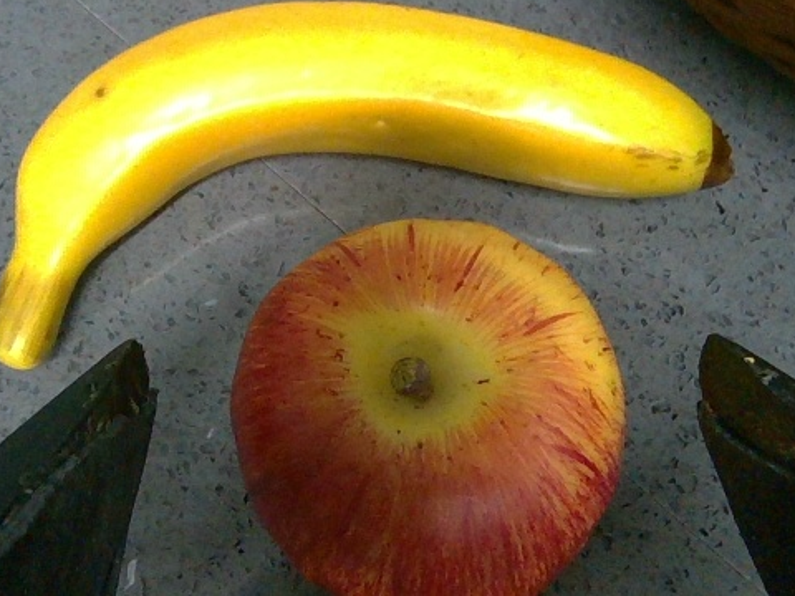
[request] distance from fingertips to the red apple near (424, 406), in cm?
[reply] 1.1 cm
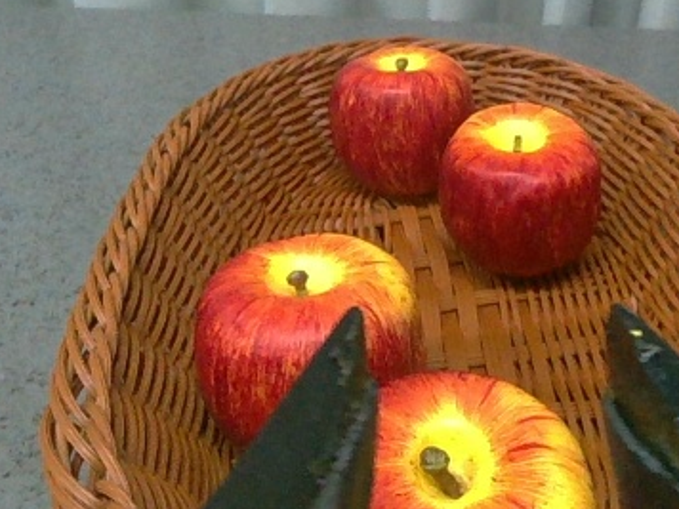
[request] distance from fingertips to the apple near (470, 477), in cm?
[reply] 8.9 cm
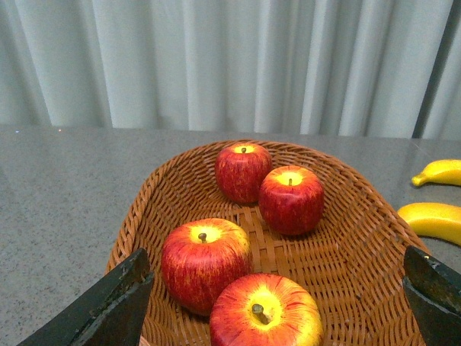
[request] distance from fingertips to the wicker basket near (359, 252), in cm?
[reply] 21.6 cm
